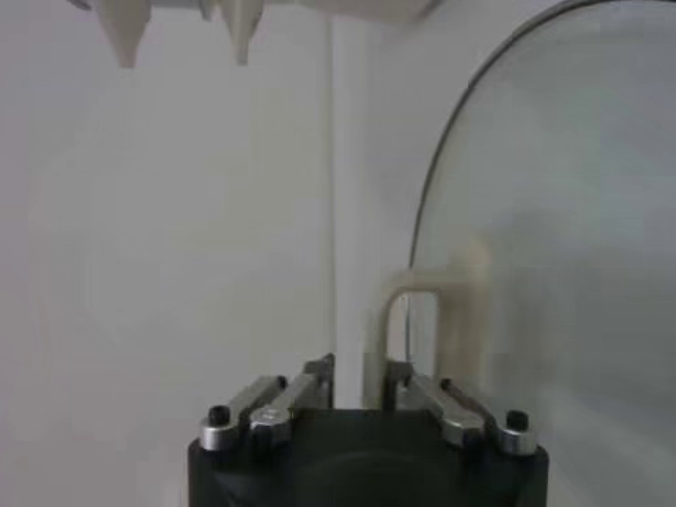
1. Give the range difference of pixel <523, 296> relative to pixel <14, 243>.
around -29.1 cm
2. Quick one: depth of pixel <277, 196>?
around 58.2 cm
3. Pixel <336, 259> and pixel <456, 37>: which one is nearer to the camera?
pixel <456, 37>
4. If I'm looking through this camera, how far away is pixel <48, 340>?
around 53.2 cm
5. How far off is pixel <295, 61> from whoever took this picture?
around 57.7 cm
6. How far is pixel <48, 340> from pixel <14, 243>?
around 12.0 cm
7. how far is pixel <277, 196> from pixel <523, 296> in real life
around 40.7 cm
